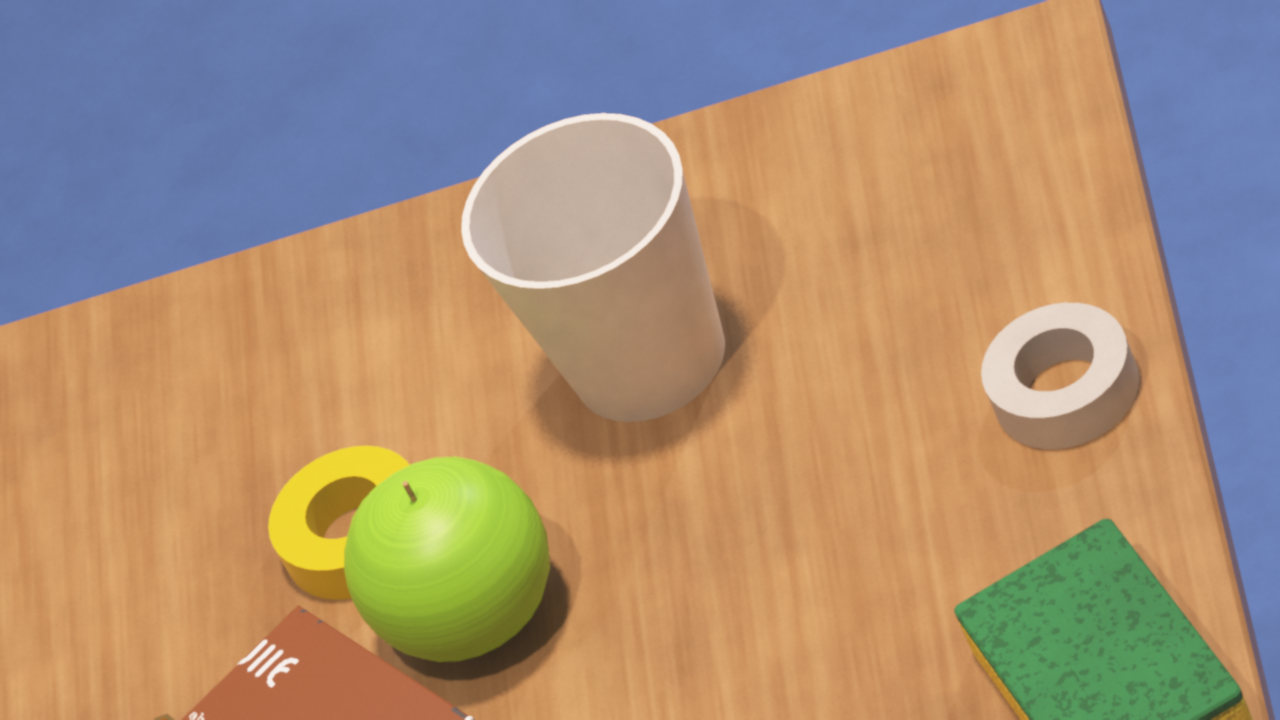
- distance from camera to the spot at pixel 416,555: 202 centimeters
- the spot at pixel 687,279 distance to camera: 209 centimeters
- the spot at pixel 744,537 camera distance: 207 centimeters
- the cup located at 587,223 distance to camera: 214 centimeters
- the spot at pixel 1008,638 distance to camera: 196 centimeters
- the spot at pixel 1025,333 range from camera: 207 centimeters
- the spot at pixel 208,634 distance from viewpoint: 213 centimeters
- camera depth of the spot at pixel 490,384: 217 centimeters
